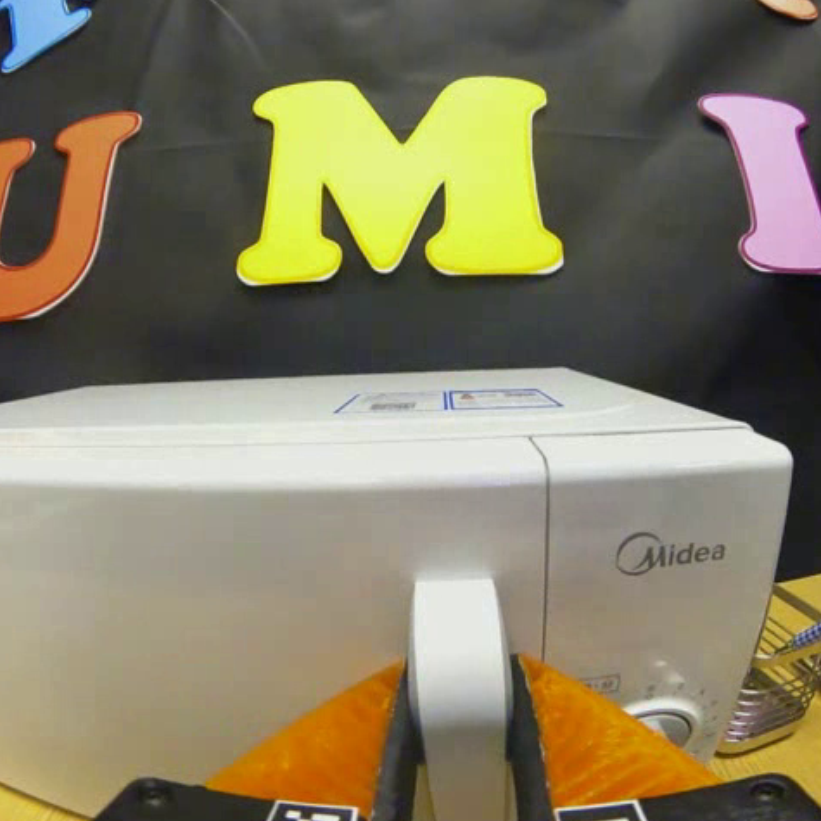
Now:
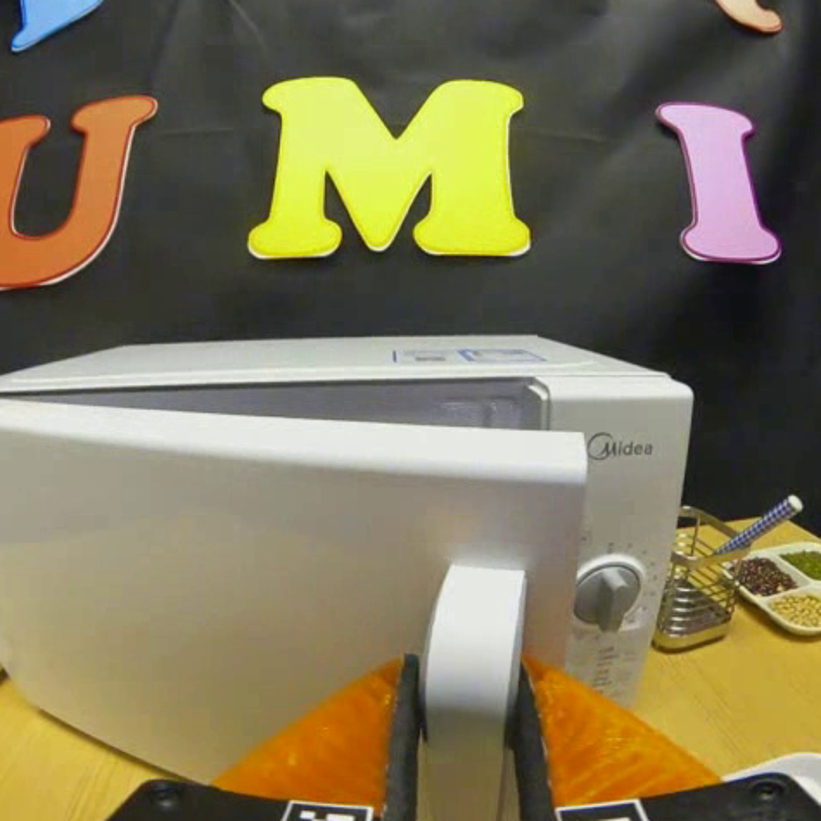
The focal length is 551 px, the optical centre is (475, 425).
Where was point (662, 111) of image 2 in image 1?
[705, 104]
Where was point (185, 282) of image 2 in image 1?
[172, 312]
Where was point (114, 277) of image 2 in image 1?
[99, 308]
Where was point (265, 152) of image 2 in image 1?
[256, 166]
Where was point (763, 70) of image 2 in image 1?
[806, 58]
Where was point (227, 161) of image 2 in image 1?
[216, 177]
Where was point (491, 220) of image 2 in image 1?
[516, 233]
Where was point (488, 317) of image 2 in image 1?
[517, 346]
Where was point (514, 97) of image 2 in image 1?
[535, 93]
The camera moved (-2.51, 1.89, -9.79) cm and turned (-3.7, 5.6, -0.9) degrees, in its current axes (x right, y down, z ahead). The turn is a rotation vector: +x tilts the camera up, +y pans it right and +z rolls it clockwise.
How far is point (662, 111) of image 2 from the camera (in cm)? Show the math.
In image 1: (705, 104)
Lens distortion: too large to triangulate
Depth ≈ 63.7 cm
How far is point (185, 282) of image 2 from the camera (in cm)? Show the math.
In image 1: (172, 312)
Lens distortion: too large to triangulate
Depth ≈ 56.2 cm
